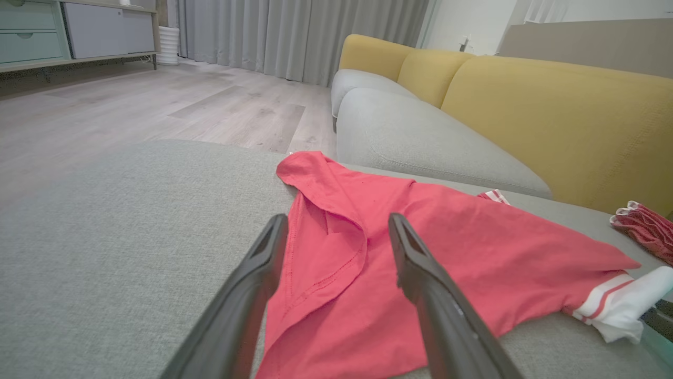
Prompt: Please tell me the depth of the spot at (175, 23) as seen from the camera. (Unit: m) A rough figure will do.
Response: 3.03 m

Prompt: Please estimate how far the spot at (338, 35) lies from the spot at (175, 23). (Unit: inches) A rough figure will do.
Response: 79 in

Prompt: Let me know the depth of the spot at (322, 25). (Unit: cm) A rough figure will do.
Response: 313 cm

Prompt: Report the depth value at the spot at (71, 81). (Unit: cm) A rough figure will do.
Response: 166 cm

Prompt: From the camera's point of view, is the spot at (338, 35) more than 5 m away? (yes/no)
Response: no

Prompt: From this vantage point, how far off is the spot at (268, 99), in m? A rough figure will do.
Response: 2.24 m

